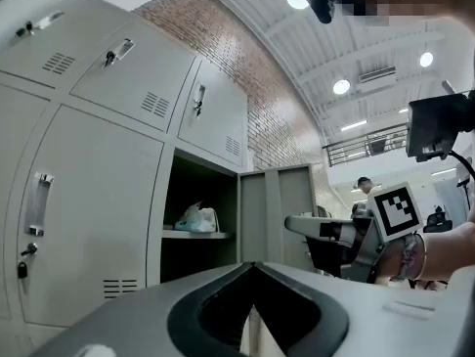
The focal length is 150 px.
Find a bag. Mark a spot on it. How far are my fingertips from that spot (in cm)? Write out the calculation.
Where the fingertips would meet: pixel (259, 262), depth ~ 11.0 cm
Bag: pixel (197, 220), depth ~ 40.8 cm
Forward = object depth - fingertip depth = 40.8 - 11.0 = 29.8 cm
Right of the fingertips ~ -15.8 cm
Down from the fingertips ~ 2.0 cm
Total distance = sqrt(forward**2 + right**2 + down**2) = sqrt(29.8**2 + (-15.8)**2 + 2.0**2) = 33.8 cm
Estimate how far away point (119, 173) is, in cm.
24.2
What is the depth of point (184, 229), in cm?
41.0
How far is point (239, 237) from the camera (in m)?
0.471
